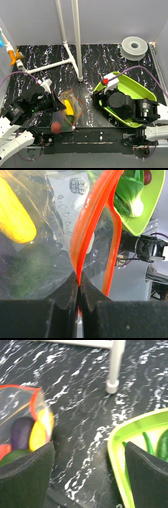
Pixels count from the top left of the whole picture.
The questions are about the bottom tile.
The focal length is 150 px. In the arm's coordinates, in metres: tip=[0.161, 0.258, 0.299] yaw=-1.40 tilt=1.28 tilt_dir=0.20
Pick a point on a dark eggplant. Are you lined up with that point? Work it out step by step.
Dark eggplant: at (22, 432)
Going straight down, the gripper lands at: (97, 474)
Gap right in the image ≈ -0.186 m
Gap up in the image ≈ 0.096 m
Image right, in the arm's axes = (cos(yaw), sin(yaw)) = (cos(-1.40), sin(-1.40)) = (0.170, -0.985)
Image up, in the arm's axes = (-sin(yaw), cos(yaw)) = (0.985, 0.170)
Move = gap right · image right + gap up · image up = -0.186 · (0.170, -0.985) + 0.096 · (0.985, 0.170) = (0.063, 0.200) m
Goal = tip + move = (0.161, 0.258) + (0.063, 0.200) = (0.224, 0.458) m
Length of the move = √(0.063² + 0.200²) = 0.210 m
Lined up (within 0.02 m)? 0.210 ≥ 0.02, so no
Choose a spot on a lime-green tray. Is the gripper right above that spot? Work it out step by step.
Lime-green tray: at (153, 413)
Going straight down, the gripper lands at: (97, 474)
Gap right in the image ≈ 0.149 m
Gap up in the image ≈ 0.138 m
Image right, in the arm's axes = (cos(yaw), sin(yaw)) = (cos(-1.40), sin(-1.40)) = (0.170, -0.985)
Image up, in the arm's axes = (-sin(yaw), cos(yaw)) = (0.985, 0.170)
Move = gap right · image right + gap up · image up = 0.149 · (0.170, -0.985) + 0.138 · (0.985, 0.170) = (0.161, -0.123) m
Goal = tip + move = (0.161, 0.258) + (0.161, -0.123) = (0.322, 0.135) m
Length of the move = √(0.161² + (-0.123)²) = 0.203 m
Lined up (within 0.02 m)? 0.203 ≥ 0.02, so no
